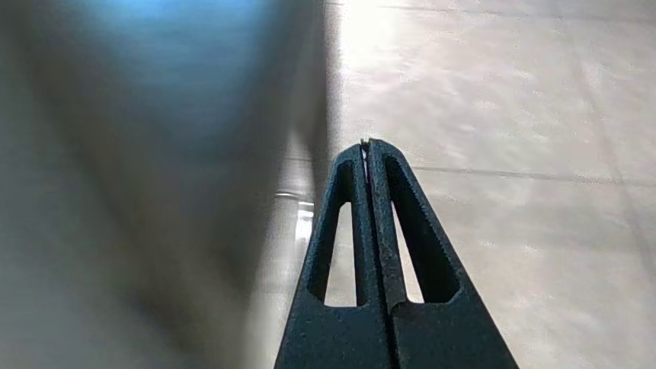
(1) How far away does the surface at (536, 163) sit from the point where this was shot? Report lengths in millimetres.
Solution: About 1017 mm.
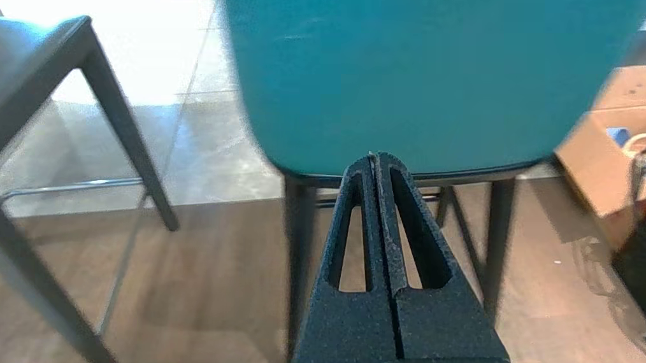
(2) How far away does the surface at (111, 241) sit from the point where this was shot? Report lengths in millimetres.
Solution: About 1082 mm.
